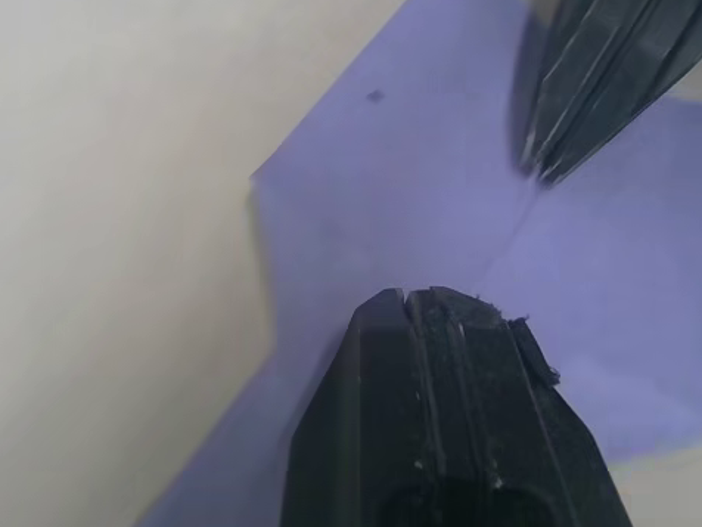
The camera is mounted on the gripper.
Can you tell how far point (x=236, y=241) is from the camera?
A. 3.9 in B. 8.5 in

A.

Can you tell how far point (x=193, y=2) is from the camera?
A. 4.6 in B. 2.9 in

A.

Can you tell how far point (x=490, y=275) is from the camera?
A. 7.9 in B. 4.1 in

B.

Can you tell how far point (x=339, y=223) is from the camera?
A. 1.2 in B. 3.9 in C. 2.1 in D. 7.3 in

B.

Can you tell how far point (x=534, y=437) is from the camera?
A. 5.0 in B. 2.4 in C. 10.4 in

B.

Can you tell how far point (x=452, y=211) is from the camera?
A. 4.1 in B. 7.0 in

A.

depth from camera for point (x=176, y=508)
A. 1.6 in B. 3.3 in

B.

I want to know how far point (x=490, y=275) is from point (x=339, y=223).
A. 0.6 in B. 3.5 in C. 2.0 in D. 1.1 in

D.

